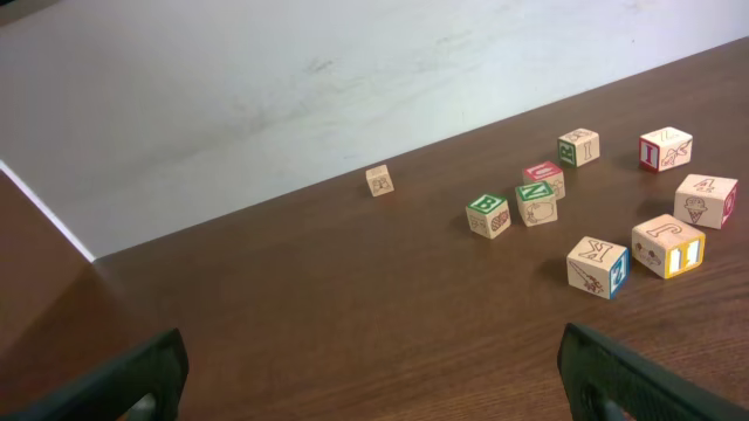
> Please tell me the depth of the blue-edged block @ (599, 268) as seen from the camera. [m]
0.267
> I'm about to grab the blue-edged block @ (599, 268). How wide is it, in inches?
1.7
